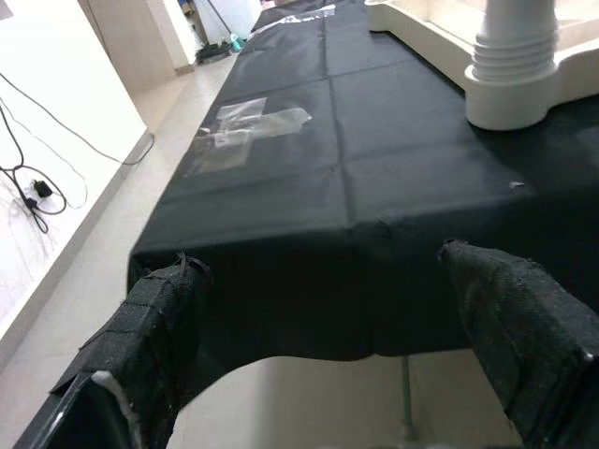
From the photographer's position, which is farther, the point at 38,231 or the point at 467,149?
the point at 38,231

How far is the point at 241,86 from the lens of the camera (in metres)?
0.49

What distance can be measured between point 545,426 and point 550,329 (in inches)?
0.70

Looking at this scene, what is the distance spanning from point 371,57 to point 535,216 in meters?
0.32

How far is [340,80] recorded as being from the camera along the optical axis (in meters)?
0.42

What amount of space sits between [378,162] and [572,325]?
22.3cm

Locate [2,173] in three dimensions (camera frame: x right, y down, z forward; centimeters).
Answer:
(-101.5, -16.7, 128.0)

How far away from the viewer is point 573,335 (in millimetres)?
61

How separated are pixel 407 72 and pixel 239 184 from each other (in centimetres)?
22.5

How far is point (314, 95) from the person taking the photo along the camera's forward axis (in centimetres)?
40.7

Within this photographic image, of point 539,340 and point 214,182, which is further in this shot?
point 214,182

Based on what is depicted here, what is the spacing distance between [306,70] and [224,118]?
0.13 m

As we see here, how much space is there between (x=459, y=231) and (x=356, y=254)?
2.35 inches

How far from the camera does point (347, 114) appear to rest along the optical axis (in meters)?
0.35

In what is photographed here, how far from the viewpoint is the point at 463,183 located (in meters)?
0.23

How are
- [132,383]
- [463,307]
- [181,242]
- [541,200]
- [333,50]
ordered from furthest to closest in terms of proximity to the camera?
[333,50], [181,242], [541,200], [463,307], [132,383]

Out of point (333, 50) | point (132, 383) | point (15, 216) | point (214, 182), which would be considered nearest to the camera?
point (132, 383)

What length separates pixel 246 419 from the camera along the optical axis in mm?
850

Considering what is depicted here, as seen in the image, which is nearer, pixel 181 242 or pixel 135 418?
pixel 135 418

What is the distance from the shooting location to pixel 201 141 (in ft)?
1.25

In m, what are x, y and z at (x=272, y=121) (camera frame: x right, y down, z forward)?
(-0.029, -0.103, 0.381)

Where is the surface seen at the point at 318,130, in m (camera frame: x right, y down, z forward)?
(0.015, -0.083, 0.341)

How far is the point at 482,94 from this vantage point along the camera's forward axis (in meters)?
0.25
